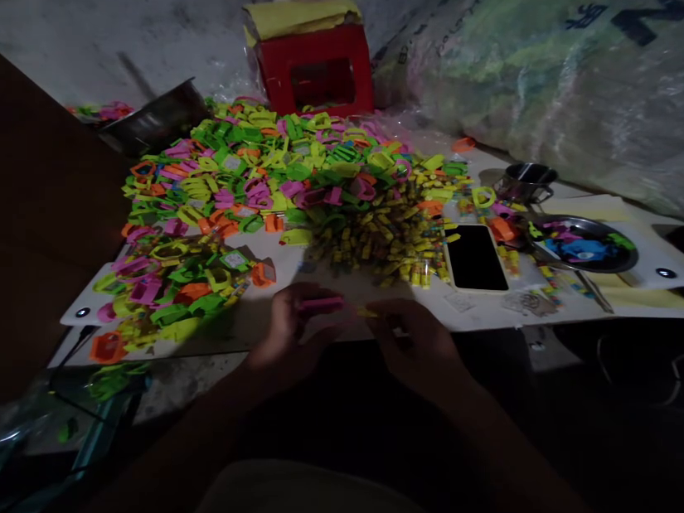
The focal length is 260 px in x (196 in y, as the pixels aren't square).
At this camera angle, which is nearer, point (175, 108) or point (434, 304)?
point (434, 304)

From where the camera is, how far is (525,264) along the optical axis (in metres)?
0.425

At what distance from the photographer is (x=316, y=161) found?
554mm

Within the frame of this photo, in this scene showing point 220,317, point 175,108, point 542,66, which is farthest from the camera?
point 175,108

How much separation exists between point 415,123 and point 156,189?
26.41 inches

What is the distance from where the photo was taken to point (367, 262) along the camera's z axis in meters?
0.445

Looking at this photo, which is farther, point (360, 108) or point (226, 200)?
point (360, 108)

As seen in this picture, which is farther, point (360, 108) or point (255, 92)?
point (255, 92)

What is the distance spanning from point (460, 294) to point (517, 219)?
0.231m

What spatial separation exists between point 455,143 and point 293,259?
22.46 inches

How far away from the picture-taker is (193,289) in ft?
1.331

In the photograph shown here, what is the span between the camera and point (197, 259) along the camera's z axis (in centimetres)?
42.4

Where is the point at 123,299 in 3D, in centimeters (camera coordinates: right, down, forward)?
(-31.5, 8.2, 35.8)

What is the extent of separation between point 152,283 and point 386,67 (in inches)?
34.06

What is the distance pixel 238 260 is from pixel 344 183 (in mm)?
280

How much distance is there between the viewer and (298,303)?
0.857ft

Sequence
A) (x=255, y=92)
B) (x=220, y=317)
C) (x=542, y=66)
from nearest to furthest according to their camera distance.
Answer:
(x=220, y=317) < (x=542, y=66) < (x=255, y=92)

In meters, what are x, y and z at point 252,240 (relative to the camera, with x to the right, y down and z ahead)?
(-0.184, -0.044, 0.513)

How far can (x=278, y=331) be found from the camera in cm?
23.3

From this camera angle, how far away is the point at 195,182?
565 mm

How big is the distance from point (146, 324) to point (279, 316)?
0.317 metres

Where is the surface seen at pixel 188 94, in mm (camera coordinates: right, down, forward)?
(-397, -553, 602)

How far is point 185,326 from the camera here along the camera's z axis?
0.382 metres
